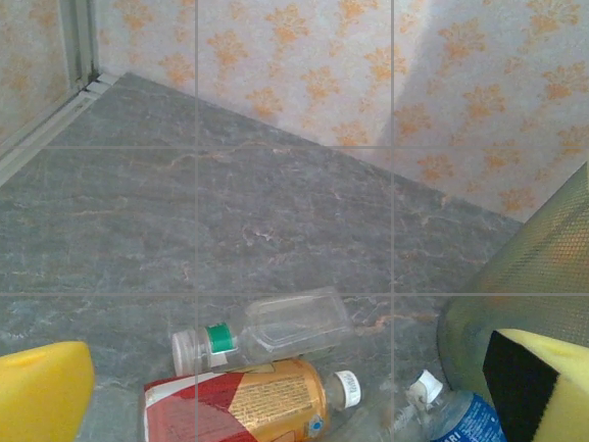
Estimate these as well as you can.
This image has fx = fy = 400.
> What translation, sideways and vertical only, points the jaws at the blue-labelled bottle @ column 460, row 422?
I'd say 15.2cm right and 25.1cm down.
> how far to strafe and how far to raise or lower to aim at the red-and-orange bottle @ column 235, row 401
The move is 3.8cm left and 19.1cm down.
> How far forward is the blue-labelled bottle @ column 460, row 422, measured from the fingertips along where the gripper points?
Around 16.2cm forward.
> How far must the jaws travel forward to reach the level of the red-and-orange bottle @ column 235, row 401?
Estimated 13.4cm.
